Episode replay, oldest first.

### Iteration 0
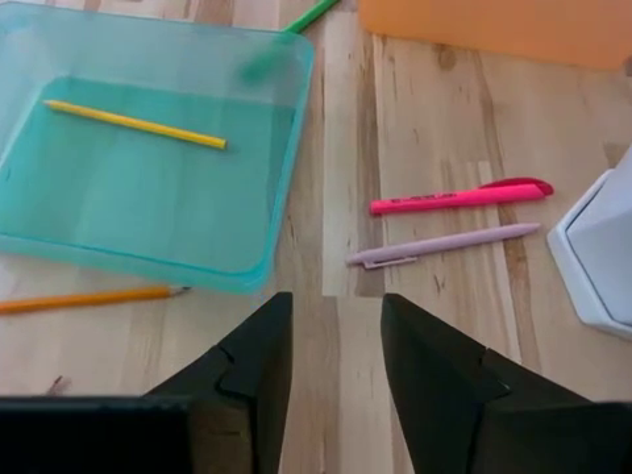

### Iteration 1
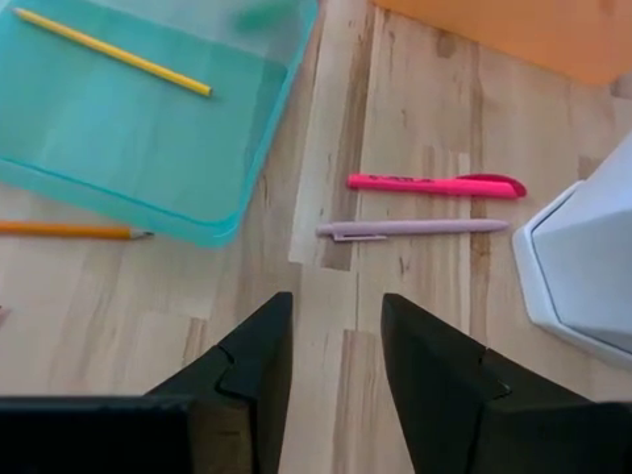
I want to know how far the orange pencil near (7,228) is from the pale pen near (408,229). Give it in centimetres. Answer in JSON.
{"value_cm": 27.4}
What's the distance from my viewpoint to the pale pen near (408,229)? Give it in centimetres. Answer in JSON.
{"value_cm": 31.3}
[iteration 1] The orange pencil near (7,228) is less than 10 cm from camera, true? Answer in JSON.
{"value": false}
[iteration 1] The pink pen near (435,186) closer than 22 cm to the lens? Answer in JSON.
{"value": false}
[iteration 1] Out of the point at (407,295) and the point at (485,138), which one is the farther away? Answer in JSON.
{"value": "point at (485,138)"}
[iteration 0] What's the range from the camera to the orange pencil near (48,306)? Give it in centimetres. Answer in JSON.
{"value_cm": 29.5}
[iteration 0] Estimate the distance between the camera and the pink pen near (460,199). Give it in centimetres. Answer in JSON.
{"value_cm": 32.1}
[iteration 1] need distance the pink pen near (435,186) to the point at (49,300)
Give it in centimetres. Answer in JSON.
{"value_cm": 27.6}
